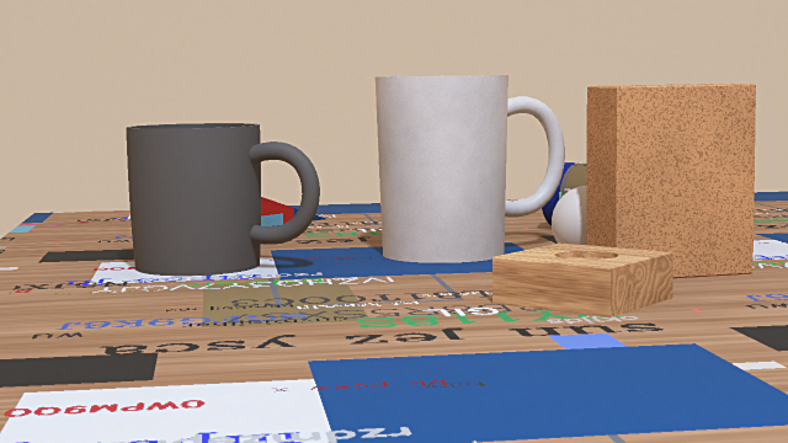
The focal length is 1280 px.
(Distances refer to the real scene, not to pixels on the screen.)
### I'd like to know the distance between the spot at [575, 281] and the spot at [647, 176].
approximately 10.8 cm

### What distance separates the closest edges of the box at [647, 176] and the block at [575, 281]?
approximately 2.7 cm

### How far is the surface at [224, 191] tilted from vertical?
approximately 1°

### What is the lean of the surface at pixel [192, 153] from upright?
approximately 0°

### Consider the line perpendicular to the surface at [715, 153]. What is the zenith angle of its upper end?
approximately 90°

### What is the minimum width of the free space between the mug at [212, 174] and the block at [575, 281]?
approximately 13.4 cm

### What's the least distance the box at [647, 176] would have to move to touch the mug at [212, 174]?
approximately 14.4 cm

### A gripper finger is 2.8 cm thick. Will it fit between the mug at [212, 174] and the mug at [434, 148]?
yes

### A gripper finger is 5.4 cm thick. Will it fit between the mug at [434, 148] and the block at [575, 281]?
yes

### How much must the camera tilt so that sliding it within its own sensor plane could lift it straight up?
approximately 7°

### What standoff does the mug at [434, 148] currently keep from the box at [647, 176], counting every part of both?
approximately 6.6 cm

